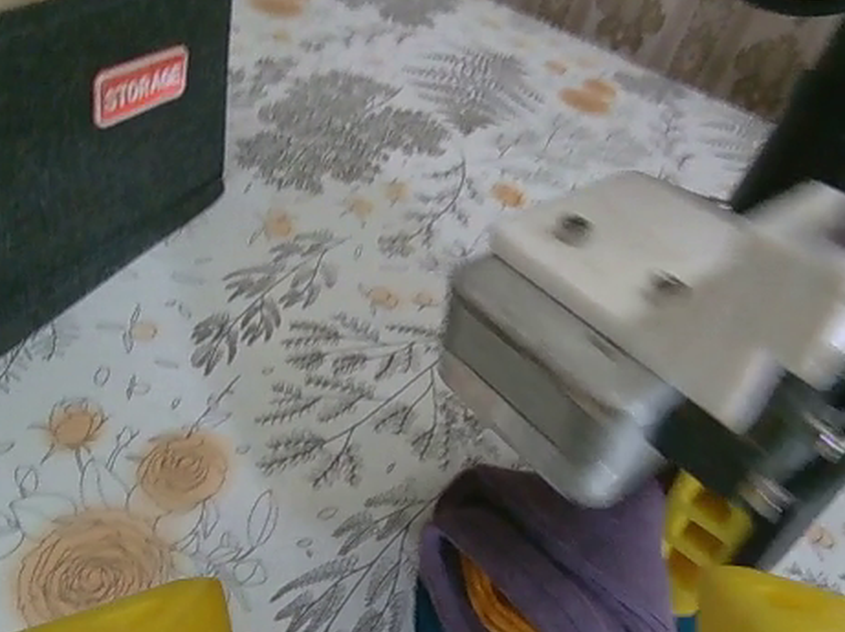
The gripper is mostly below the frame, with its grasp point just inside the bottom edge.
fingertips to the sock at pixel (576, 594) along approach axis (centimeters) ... 5.0
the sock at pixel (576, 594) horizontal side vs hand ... right
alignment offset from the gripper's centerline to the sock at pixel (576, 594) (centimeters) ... 2.8 to the right, 4.8 down
